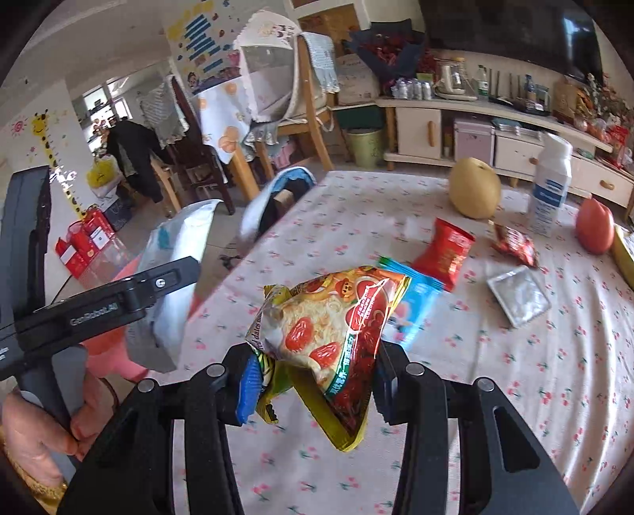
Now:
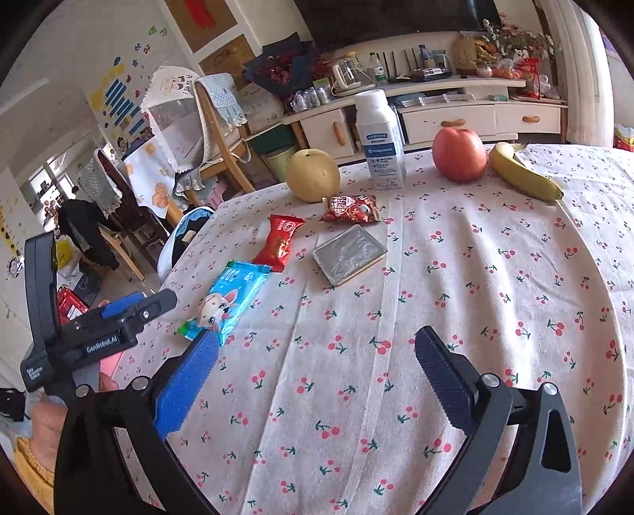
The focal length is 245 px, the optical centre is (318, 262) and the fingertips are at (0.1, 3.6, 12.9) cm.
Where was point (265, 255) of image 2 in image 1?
[432, 266]
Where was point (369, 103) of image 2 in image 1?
[560, 151]
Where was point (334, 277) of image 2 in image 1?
[515, 320]
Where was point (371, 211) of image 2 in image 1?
[534, 255]
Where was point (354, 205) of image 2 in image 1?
[523, 244]
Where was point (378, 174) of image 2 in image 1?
[537, 217]
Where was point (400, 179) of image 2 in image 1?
[550, 229]
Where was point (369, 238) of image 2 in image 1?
[538, 286]
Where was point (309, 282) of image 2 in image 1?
[485, 315]
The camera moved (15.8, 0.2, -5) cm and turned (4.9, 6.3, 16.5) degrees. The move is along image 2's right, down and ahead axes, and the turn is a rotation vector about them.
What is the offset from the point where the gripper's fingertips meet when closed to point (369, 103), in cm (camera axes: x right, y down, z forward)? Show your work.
In image 1: (560, 151)
Lens distortion: too large to triangulate
Depth by eye: about 24.3 cm
Right of the camera: about 6.1 cm
Down from the camera: about -19.0 cm
From the fingertips = (right, down, depth) - fingertips = (6.1, -19.0, 24.3) - (0.1, 3.6, 12.9) = (6.0, -22.6, 11.4) cm
Would closing now pinch that exact spot? no
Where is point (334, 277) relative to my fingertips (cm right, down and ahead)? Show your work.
In image 1: (515, 320)
Lens distortion: too large to triangulate
Depth by eye: about 23.4 cm
Right of the camera = (x - centre x) * depth / focal length = (334 - 318) * 23.4 / 245 = 1.5 cm
Down from the camera = (y - centre y) * depth / focal length = (277 - 262) * 23.4 / 245 = 1.4 cm
From the fingertips = (right, down, depth) - fingertips = (1.5, 1.4, 23.4) - (0.1, 3.6, 12.9) = (1.4, -2.2, 10.5) cm
Would closing now pinch that exact spot? no
